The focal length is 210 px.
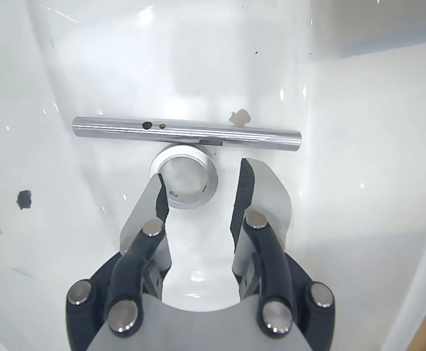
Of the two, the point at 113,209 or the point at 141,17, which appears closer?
the point at 141,17

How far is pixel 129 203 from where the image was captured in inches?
7.07

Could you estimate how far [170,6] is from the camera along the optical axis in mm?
123

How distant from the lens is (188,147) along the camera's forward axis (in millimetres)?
153

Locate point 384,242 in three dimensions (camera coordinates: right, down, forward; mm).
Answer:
(163, 65, 198)

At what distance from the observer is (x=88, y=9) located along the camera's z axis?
123 mm

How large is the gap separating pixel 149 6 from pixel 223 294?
0.26m

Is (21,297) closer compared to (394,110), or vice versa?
(394,110)

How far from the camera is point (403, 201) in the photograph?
18.1 centimetres

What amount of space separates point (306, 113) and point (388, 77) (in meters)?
0.06

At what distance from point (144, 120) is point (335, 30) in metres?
0.14

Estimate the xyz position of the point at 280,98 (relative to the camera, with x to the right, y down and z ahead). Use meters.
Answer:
(0.047, -0.052, 0.144)

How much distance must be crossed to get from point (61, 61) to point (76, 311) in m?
0.15

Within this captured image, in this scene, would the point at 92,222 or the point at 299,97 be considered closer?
the point at 299,97

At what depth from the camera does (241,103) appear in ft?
0.48

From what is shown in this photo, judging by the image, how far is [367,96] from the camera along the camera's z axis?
0.15 m

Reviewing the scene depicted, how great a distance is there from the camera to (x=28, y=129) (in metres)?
0.15
